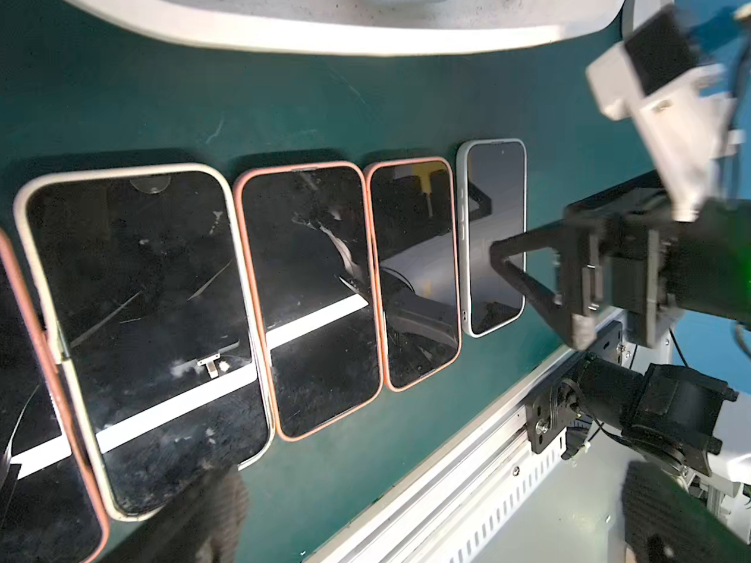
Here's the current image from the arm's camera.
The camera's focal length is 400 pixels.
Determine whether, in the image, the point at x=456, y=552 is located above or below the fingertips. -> below
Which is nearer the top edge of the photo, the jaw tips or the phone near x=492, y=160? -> the phone near x=492, y=160
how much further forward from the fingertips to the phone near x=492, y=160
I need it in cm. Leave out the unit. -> 25.0
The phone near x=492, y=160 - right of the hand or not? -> yes
